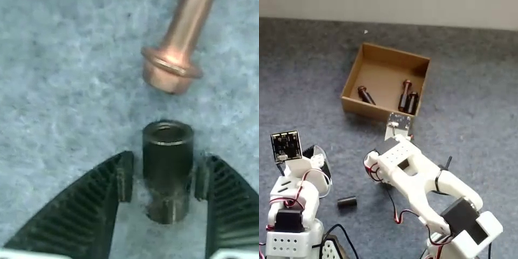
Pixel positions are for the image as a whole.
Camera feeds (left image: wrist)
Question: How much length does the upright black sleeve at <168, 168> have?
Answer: roughly 4.0 cm

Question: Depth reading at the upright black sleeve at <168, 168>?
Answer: roughly 10.9 cm

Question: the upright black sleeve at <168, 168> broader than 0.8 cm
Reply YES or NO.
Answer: YES

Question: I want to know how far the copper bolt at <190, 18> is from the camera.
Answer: roughly 9.4 cm

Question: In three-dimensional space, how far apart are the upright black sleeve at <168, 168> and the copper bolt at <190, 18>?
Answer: roughly 5.1 cm

